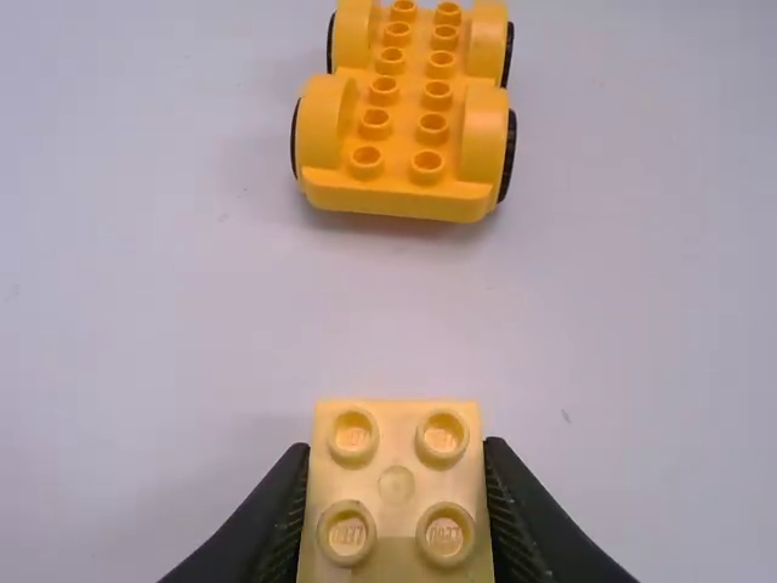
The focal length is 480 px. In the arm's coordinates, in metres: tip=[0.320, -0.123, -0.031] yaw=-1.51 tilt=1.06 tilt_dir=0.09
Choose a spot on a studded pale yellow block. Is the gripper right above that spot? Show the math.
Studded pale yellow block: at (395, 485)
Spot straight below the gripper: (401, 468)
Offset right in the picture: about -0.001 m
Offset up in the picture: about -0.005 m
Picture right, in the arm's axes = (cos(yaw), sin(yaw)) = (cos(-1.51), sin(-1.51)) = (0.061, -0.998)
Picture up, in the arm's axes = (-sin(yaw), cos(yaw)) = (0.998, 0.061)
Move = offset right * picture right + offset up * picture up = -0.001 * (0.061, -0.998) + (-0.005) * (0.998, 0.061) = (-0.005, 0.001) m
New position = tip + move = (0.320, -0.123) + (-0.005, 0.001) = (0.315, -0.122) m
Length of the move = sqrt((-0.005)^2 + 0.001^2) = 0.005 m
Lined up (within 0.02 m)? 0.005 < 0.02, so yes
